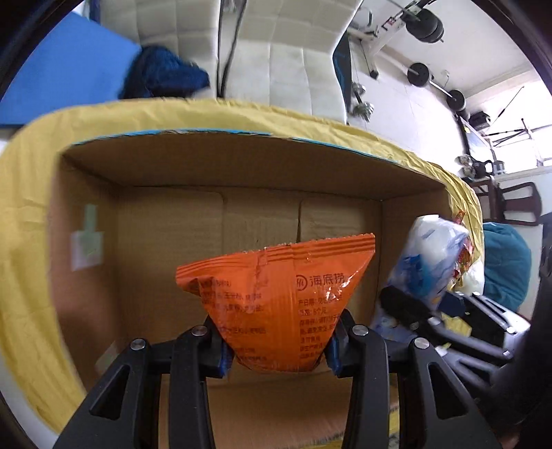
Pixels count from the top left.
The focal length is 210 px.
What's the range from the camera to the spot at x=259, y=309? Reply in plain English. 2.8 inches from the camera.
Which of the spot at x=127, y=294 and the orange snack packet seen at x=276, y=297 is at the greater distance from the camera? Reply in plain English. I think the spot at x=127, y=294.
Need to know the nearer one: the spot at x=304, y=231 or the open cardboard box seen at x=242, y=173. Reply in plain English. Looks like the open cardboard box seen at x=242, y=173.
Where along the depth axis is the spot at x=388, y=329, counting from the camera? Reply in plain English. Roughly 5.2 inches.
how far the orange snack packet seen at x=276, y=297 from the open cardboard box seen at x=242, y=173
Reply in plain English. Approximately 3.9 inches.
